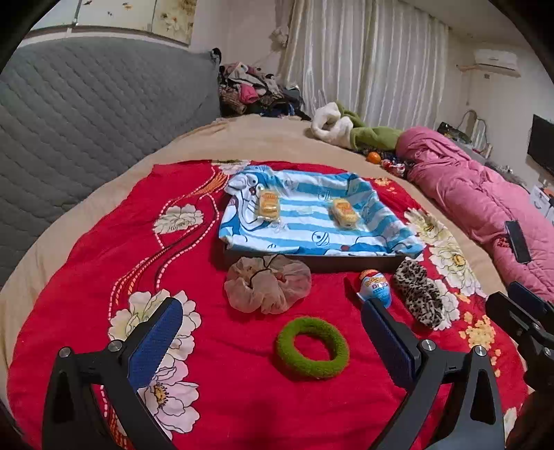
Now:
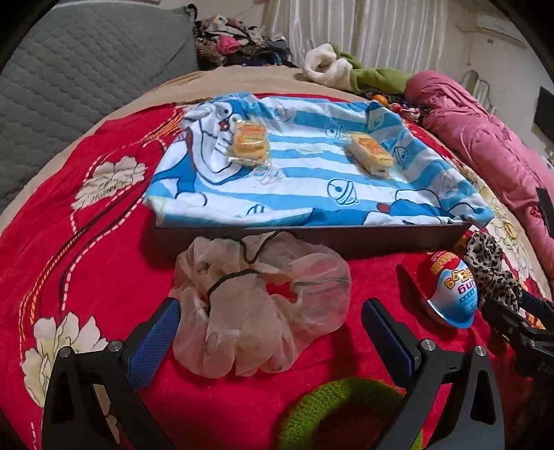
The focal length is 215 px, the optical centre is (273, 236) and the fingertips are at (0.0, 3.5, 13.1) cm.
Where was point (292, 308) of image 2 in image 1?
[283, 285]
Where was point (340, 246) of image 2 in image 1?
[310, 264]
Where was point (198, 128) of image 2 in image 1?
[240, 196]
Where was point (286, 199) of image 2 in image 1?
[288, 242]
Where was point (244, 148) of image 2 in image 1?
[266, 210]
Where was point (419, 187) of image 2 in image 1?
[376, 234]
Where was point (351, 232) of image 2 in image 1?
[317, 258]
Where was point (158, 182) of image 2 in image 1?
[224, 228]
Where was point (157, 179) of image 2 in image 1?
[224, 226]
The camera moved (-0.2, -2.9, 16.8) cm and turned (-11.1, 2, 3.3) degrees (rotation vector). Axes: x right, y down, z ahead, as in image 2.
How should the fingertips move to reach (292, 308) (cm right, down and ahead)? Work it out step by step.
In image 1: (283, 285)
Lens distortion: small
Without the rotation = (283, 285) rotated by (11.1, -2, -3.3) degrees = (277, 242)
Parallax in y = 242 - 308 = -66 px
Pixels from centre = 242 - 236 = 6 px
Depth = (focal length × move down - pixels from centre × move ahead) / parallax = (215 × (-2.9) - 6 × 16.8) / (-66) = (-623.5 - 100.8) / (-66) = -724.3 / (-66) = 11.0 cm
Right of the camera = (x - centre x) × depth / focal length = (292 - 273) × 11.0 / 215 = 1.0 cm
Down from the camera = (y - centre y) × depth / focal length = (308 - 236) × 11.0 / 215 = 3.7 cm
From the fingertips = (right, down, depth) - fingertips = (1.0, 3.7, 11.0) - (0.0, 3.5, 13.1) = (1.0, 0.2, -2.1) cm
Between the fingers? yes
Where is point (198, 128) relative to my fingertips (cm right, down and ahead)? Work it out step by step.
In image 1: (240, 196)
Lens distortion: too large to triangulate
Depth by eye ≈ 18.7 cm
Right of the camera ≈ -7.6 cm
Down from the camera ≈ -11.0 cm
From the fingertips = (right, down, depth) - fingertips = (-7.6, -11.0, 18.7) - (0.0, 3.5, 13.1) = (-7.6, -14.5, 5.6) cm
Between the fingers? no
